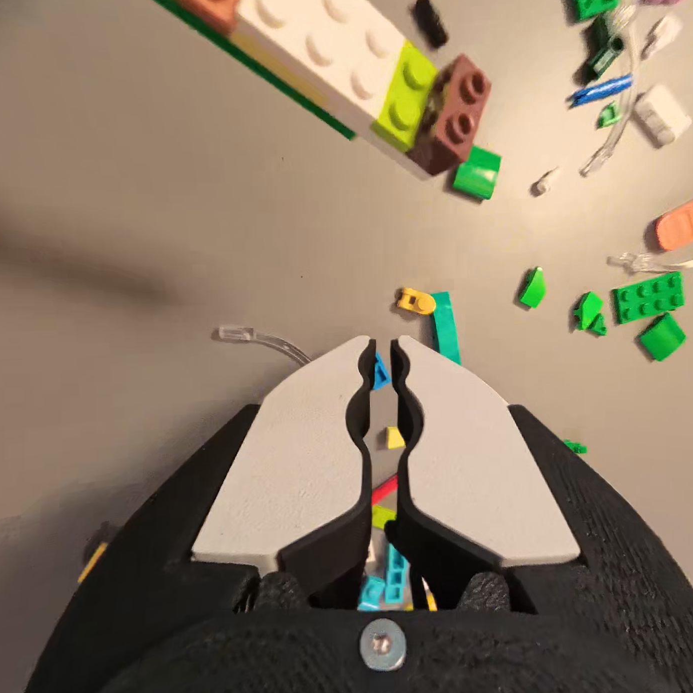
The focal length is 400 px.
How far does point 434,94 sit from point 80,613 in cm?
9.9

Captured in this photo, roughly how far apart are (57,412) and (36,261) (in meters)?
0.053

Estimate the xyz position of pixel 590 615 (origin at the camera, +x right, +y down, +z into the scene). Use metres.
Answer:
(0.034, 0.037, 0.051)

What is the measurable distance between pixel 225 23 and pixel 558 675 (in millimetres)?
97

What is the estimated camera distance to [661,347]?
16.8 centimetres

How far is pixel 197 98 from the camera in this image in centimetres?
14.7

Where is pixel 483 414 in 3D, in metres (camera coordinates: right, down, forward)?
(0.032, 0.016, 0.087)

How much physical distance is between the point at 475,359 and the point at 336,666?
0.452ft

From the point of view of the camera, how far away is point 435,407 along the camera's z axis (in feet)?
0.297

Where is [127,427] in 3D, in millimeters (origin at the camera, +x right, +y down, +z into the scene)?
(-80, 31, 159)

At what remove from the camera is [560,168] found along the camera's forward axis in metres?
0.155

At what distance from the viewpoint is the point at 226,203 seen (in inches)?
5.98

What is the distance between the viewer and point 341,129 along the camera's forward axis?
77mm

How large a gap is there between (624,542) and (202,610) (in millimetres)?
65

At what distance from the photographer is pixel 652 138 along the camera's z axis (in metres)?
0.161

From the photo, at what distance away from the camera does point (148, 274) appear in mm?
153

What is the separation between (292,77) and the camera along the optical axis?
6.8 centimetres
